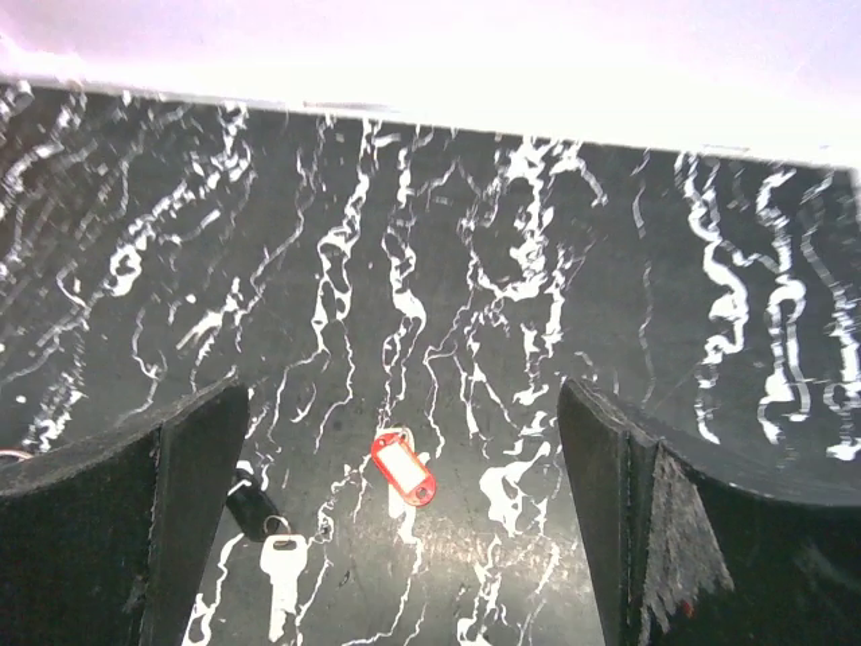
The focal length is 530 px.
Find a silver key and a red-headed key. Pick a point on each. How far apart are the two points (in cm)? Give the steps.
Silver key: pixel (285, 551), depth ≈ 30.2 cm
Red-headed key: pixel (401, 467), depth ≈ 31.7 cm
Difference in the image plane ≈ 7.9 cm
Depth difference = 31.7 - 30.2 = 1.5 cm
Straight-line distance = √(difference in the image plane² + depth difference²) = √(7.9² + 1.5²) = 8.0 cm
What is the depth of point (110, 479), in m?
0.09
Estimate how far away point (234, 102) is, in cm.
47.1
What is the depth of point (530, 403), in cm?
33.5
